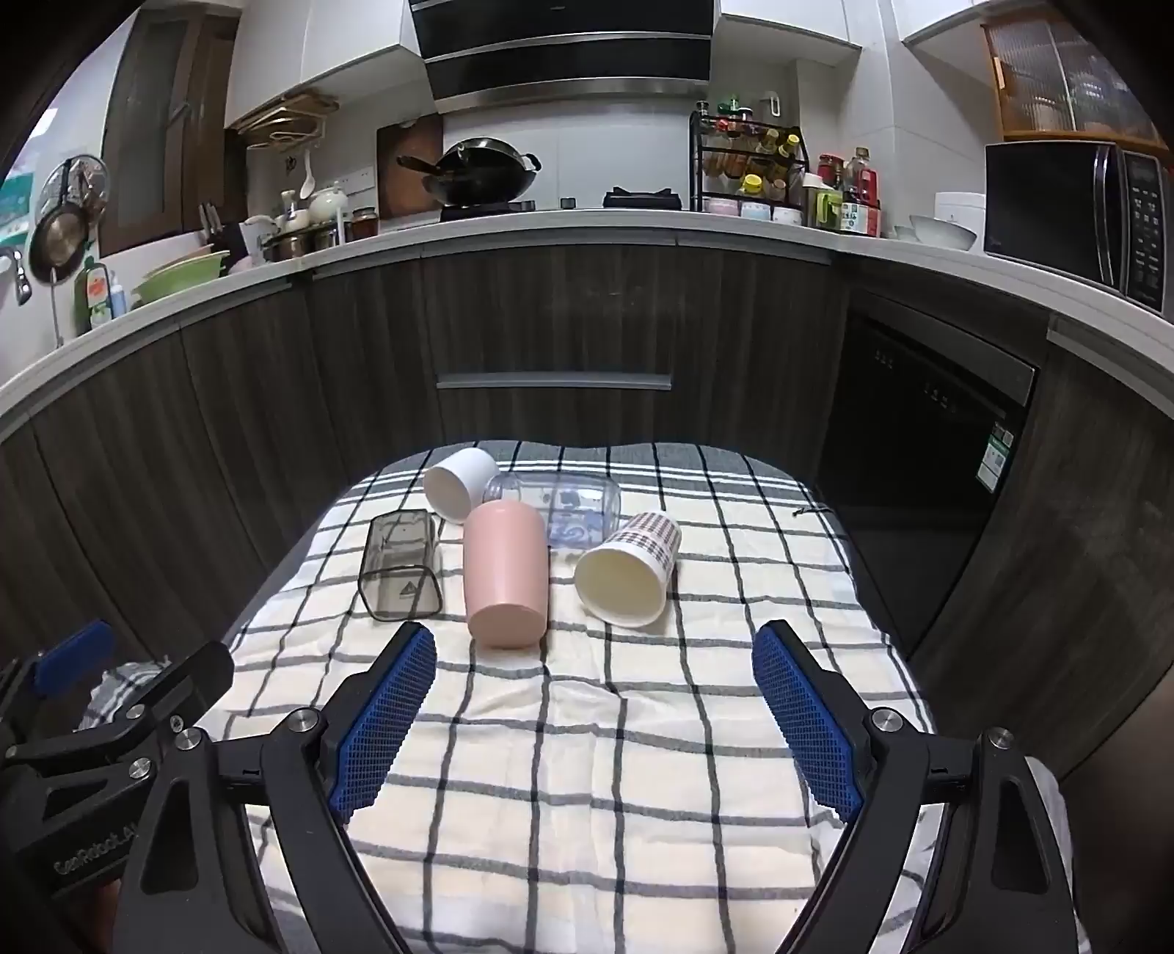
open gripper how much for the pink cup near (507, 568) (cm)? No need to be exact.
That'd be about 7cm.

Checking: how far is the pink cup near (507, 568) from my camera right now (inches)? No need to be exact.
Close to 13in.

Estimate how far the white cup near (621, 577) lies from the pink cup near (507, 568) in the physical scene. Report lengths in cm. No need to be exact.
It comes to 9cm.

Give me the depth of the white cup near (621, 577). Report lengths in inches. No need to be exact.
Close to 13in.

